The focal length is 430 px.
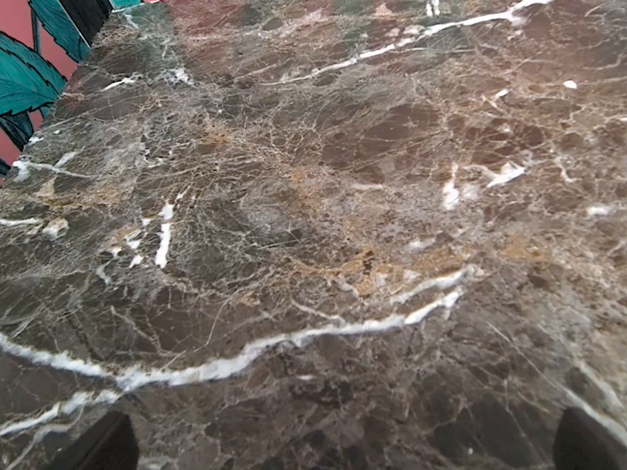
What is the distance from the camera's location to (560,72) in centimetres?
23.2

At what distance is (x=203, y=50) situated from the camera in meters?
0.327

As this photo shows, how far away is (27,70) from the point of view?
37.8cm

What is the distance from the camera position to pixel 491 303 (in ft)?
0.575

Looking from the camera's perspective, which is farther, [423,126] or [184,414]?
[423,126]

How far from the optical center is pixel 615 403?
0.148 metres

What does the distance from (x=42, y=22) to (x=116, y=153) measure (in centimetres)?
21.5

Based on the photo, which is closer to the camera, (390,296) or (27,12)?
(390,296)

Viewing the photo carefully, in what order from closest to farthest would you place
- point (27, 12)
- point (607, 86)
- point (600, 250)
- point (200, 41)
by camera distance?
point (600, 250) → point (607, 86) → point (200, 41) → point (27, 12)

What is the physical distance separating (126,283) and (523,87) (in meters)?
0.235

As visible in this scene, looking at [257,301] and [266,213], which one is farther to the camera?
[266,213]

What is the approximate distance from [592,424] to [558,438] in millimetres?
14

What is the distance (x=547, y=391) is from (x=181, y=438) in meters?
0.136

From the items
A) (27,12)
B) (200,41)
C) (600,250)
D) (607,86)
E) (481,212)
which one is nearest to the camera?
(600,250)

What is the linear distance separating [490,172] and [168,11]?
12.34 inches

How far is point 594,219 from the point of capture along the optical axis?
182 millimetres

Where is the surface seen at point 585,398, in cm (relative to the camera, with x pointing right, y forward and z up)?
(9.4, 15.0, -5.2)

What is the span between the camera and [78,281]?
0.758 ft

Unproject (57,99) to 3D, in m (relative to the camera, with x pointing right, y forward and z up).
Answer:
(-0.192, 0.329, 0.097)

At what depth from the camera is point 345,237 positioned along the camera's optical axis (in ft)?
0.682

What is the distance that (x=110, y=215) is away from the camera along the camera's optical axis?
0.252 meters

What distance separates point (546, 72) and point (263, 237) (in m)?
0.183

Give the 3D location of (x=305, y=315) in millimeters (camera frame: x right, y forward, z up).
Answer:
(-3, 192, -31)
